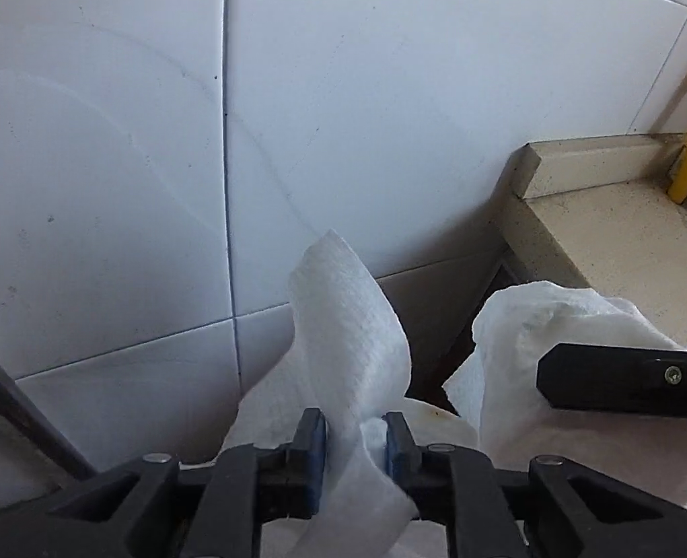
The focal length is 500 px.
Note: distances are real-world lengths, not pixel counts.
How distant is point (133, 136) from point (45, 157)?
40 millimetres

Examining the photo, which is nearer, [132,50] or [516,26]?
[132,50]

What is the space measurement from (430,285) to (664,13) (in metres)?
0.29

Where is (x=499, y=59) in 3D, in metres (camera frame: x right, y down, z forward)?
(0.084, -0.121, 0.246)

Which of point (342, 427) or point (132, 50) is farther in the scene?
point (132, 50)

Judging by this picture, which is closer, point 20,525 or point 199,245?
point 20,525

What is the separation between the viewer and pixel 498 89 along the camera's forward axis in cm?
26.5

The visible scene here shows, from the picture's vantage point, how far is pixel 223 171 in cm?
23.6

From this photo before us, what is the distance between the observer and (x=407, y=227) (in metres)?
0.34

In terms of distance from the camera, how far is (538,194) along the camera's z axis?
0.34 metres

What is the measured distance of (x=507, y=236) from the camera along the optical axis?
363mm

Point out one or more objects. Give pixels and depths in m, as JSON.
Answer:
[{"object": "speckled table", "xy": [652, 243], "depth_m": 0.339}]

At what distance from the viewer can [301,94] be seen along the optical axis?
21.9 cm

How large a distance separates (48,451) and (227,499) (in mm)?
317

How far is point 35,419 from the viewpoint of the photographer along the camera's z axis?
0.28 meters

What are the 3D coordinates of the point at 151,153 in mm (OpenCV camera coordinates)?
(-86, -56, 208)

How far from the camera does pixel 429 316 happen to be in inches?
17.90

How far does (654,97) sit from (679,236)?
11.7cm
